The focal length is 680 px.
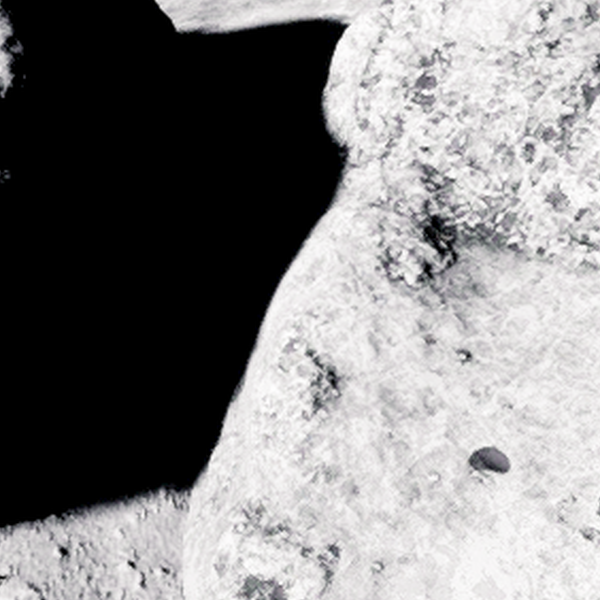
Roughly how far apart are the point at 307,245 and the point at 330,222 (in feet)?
0.42

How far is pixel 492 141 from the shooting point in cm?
252

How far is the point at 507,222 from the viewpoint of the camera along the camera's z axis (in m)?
2.46

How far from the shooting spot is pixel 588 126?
2406 mm

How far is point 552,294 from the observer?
2300mm

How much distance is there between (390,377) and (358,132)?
1186 millimetres

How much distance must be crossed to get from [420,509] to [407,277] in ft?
2.53

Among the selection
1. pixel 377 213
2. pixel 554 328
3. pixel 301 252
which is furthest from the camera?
pixel 301 252

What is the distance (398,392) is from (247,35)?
276cm

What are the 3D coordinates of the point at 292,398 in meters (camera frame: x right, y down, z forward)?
(-0.03, 0.29, 2.07)

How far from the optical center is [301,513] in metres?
1.95

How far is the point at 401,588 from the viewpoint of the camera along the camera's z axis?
5.85ft

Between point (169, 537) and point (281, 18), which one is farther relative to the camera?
point (281, 18)

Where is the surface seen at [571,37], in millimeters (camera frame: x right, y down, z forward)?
(926, -921, 2467)

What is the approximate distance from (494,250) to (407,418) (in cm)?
74

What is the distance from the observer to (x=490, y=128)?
99.6 inches

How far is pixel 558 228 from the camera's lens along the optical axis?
94.0 inches

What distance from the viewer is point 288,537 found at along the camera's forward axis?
6.30ft

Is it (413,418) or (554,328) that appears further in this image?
(554,328)

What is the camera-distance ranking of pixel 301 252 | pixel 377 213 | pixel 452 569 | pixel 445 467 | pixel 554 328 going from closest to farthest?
pixel 452 569 < pixel 445 467 < pixel 554 328 < pixel 377 213 < pixel 301 252

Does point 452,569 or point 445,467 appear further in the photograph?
point 445,467

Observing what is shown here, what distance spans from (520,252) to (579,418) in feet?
2.08

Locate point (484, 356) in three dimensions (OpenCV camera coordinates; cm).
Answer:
(55, 17, 219)
